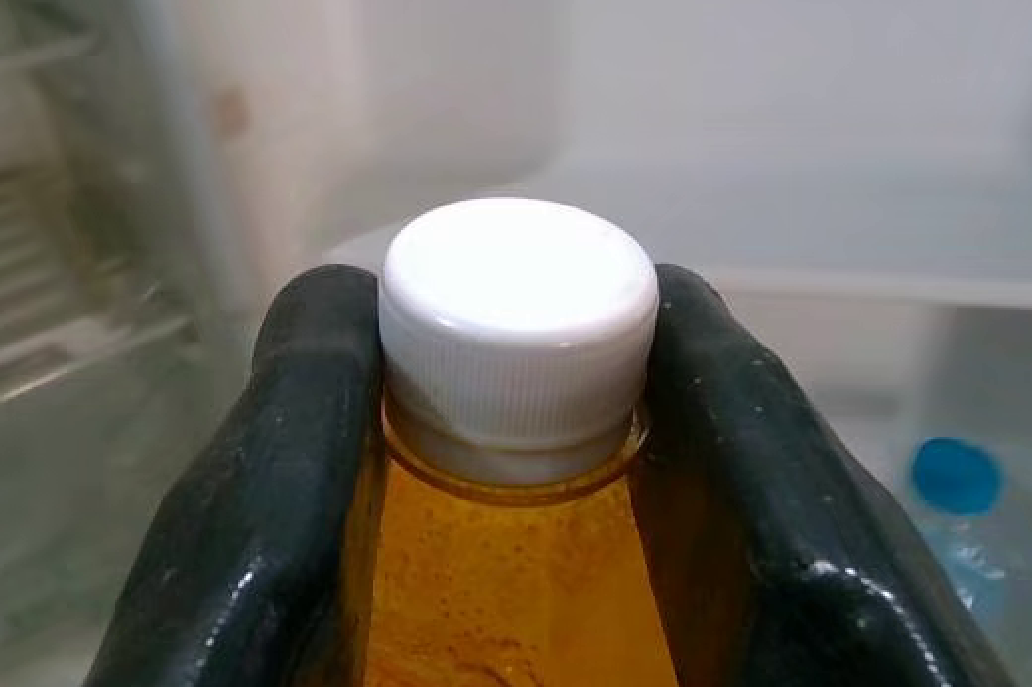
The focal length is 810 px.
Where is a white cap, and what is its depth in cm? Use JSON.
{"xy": [516, 302], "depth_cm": 7.5}
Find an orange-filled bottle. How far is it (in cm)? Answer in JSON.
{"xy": [516, 640], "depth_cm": 8.9}
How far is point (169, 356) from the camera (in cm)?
49.8
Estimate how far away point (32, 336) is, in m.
0.448
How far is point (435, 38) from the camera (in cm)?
26.0
